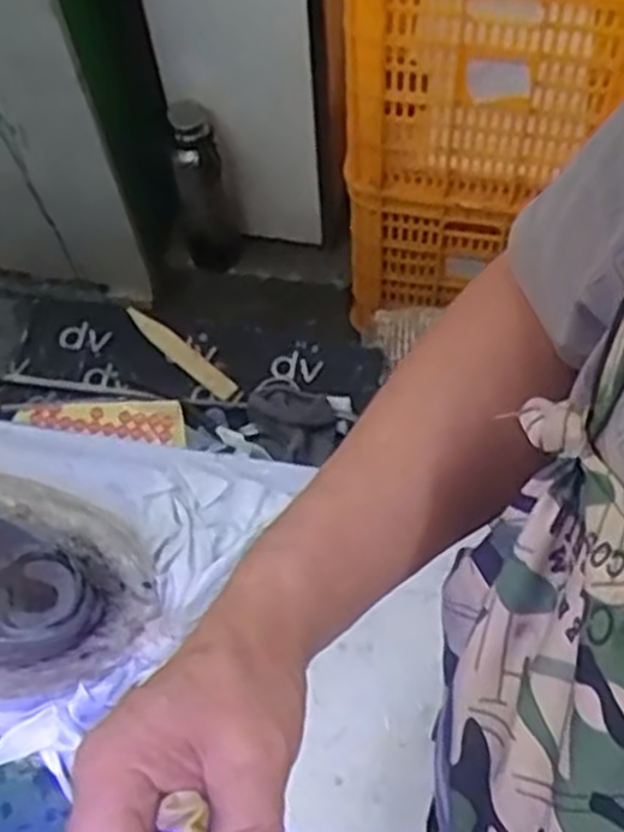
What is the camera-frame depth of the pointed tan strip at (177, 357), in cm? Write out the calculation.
Edge pixels: (126, 310), (236, 397)
True span across the line of sight: about 14.1 cm
Apparent span = sqrt((236 - 126)^2 + (397 - 310)^2) = 140 px
Focal length: about 880 px
Depth = focal length * true span / apparent span = 880 * 14.1 / 140 = 88.6 cm
